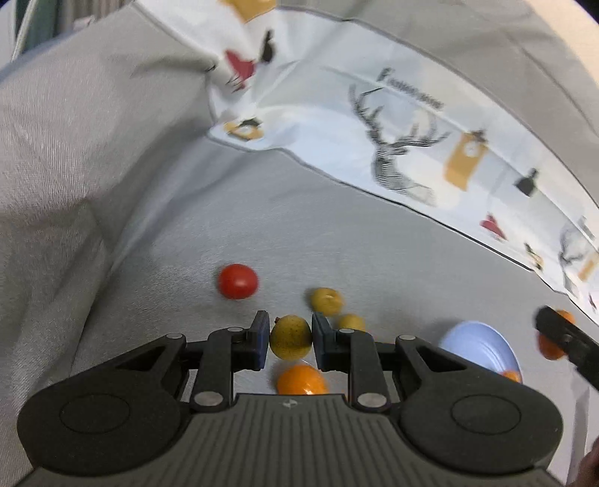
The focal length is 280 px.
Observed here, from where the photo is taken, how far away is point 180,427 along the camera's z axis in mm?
48

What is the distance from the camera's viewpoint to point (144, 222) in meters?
0.259

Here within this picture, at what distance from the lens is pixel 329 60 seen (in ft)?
1.183

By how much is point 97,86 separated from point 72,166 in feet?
0.205

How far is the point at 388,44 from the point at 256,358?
0.454 m

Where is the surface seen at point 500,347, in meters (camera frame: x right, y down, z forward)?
(0.274, 0.127, 0.274)

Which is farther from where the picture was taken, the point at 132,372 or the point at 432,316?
the point at 432,316

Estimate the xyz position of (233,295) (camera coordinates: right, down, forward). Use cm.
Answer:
(-5.1, 3.7, 23.1)

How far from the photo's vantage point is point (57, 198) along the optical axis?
0.111m

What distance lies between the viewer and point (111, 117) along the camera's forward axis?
0.458 feet

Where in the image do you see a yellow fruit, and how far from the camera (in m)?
(290, 338), 0.137 m

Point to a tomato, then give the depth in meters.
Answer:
(238,281), 0.230 meters

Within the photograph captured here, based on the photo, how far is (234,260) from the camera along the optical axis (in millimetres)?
262

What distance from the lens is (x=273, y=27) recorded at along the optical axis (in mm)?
320

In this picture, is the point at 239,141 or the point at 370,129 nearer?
the point at 239,141

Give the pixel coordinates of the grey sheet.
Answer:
[225, 210]

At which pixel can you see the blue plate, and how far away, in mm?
(476, 345), 279 mm

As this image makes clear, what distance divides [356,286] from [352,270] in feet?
0.061

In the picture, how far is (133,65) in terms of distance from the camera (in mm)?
151

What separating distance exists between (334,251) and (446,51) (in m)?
0.379

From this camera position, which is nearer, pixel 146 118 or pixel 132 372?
pixel 132 372
